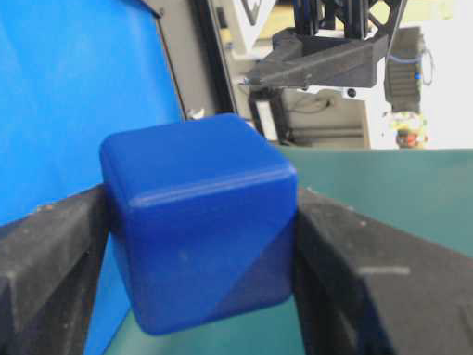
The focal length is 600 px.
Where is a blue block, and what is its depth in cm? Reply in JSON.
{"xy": [203, 195], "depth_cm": 13.4}
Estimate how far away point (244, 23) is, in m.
1.044
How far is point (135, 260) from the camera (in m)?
0.136
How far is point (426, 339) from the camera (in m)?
0.078
